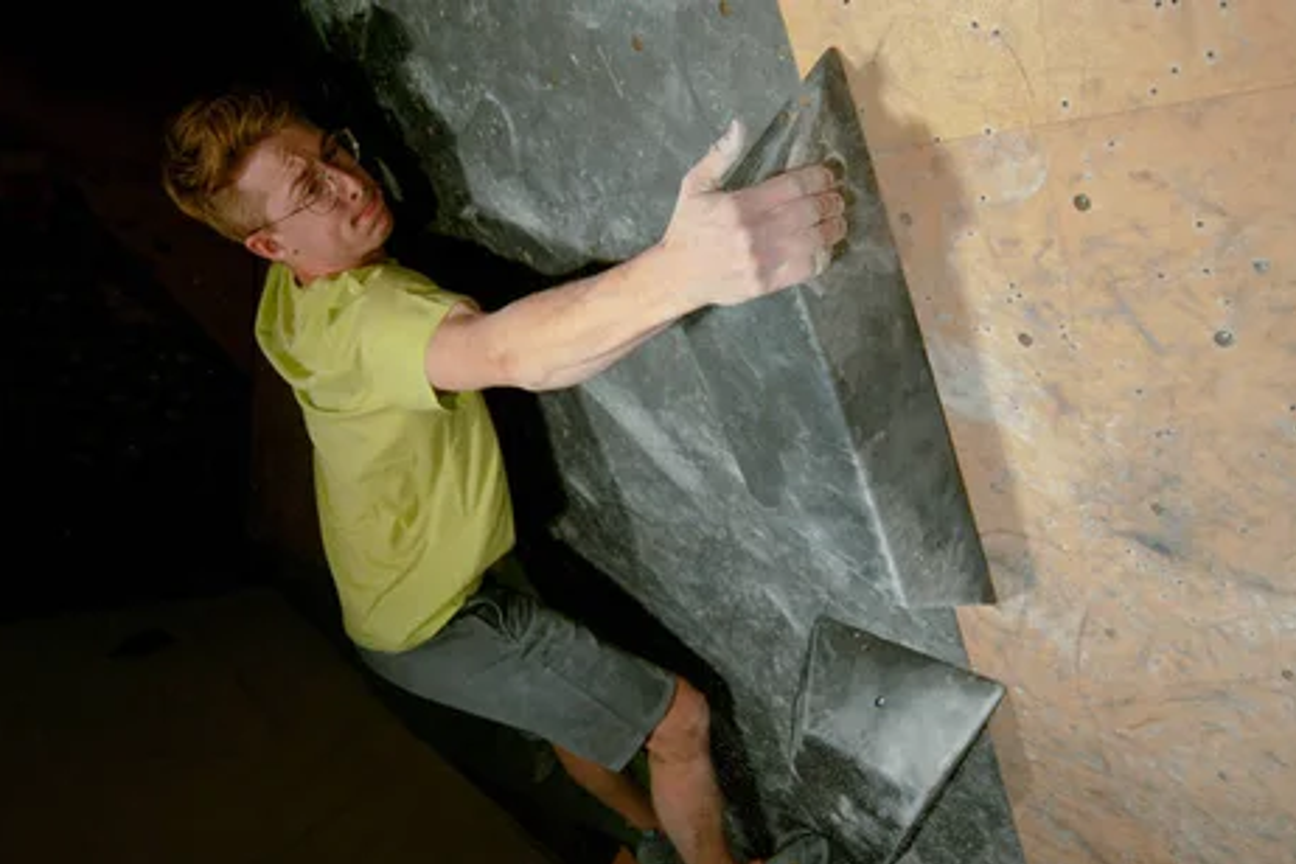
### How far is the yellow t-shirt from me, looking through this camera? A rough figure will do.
about 4 feet

